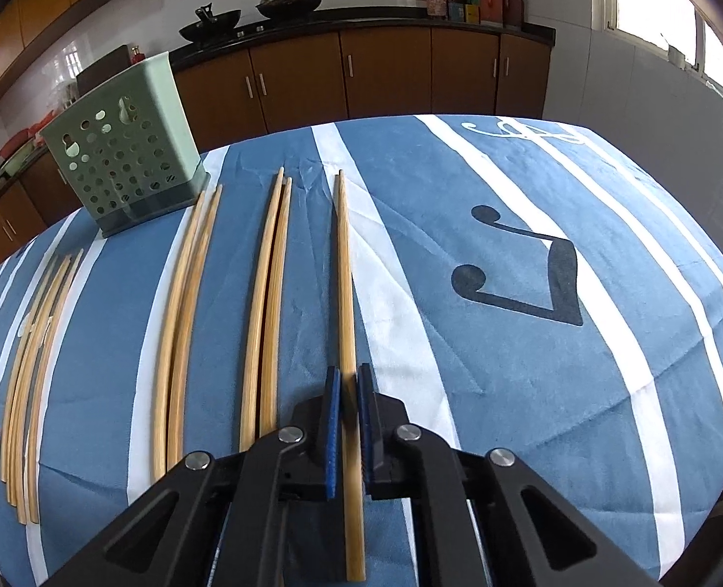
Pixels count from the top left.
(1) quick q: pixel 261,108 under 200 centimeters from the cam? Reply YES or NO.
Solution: YES
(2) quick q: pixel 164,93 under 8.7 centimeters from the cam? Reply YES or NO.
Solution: NO
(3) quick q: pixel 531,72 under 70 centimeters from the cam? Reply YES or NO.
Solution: NO
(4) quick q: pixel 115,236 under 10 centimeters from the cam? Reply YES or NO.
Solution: NO
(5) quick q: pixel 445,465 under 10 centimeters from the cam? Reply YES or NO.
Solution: YES
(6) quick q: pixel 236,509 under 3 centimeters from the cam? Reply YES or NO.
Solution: NO
